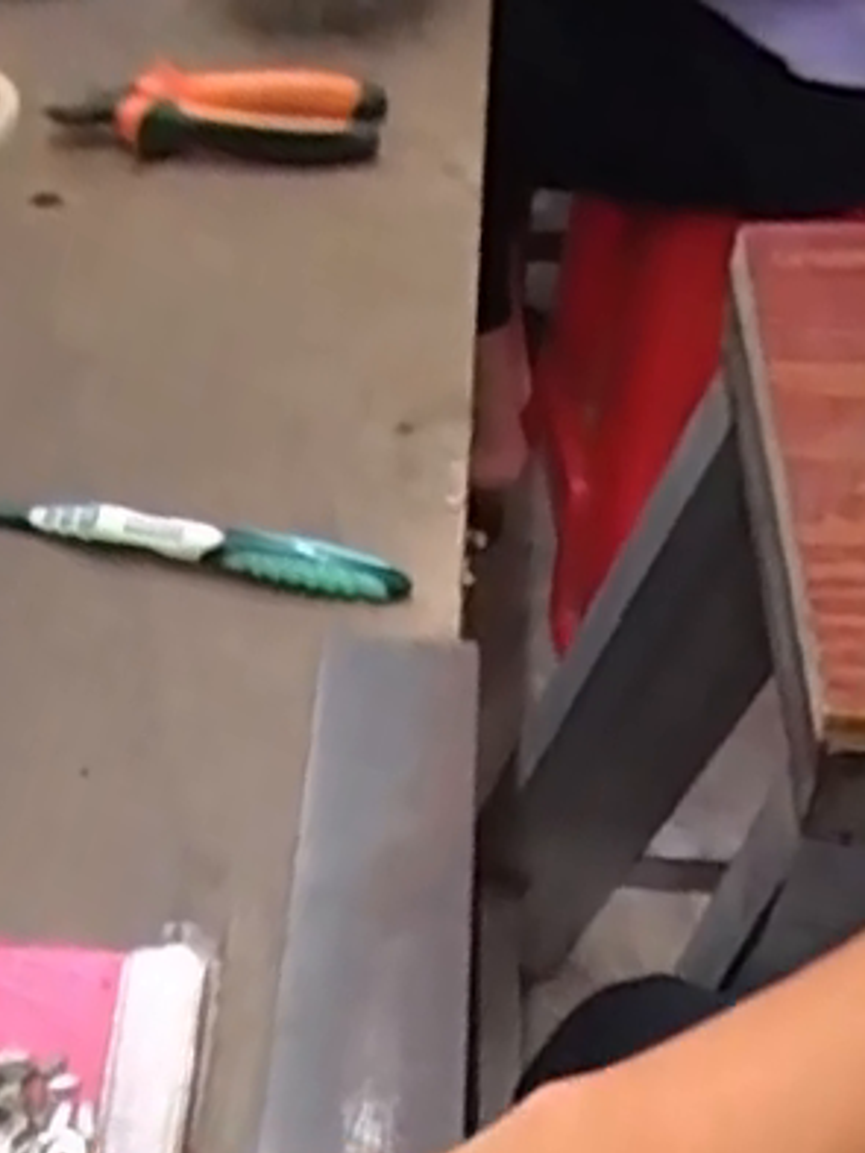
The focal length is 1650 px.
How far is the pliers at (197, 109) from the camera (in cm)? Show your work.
Edge pixels: (46, 109), (384, 120)
Actual size across the line of sight ~ 15.4 cm
Size in the image = sqrt((384 - 46)**2 + (120 - 109)**2) = 338 px
Depth = focal length * actual size / size in the image = 1650 * 15.4 / 338 = 75.2 cm
